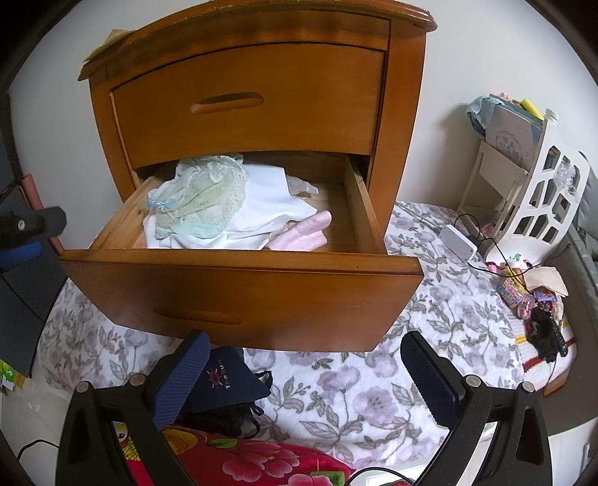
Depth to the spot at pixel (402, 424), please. 0.28 m
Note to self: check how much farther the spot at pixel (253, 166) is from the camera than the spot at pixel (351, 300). 0.14 m
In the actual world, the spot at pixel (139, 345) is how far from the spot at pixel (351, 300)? 0.43 m
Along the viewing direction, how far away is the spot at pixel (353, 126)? 0.25 m
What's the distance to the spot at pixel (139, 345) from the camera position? 0.35 m
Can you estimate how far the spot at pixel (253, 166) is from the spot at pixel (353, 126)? 0.15 m
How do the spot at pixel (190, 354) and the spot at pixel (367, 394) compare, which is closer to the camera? the spot at pixel (190, 354)
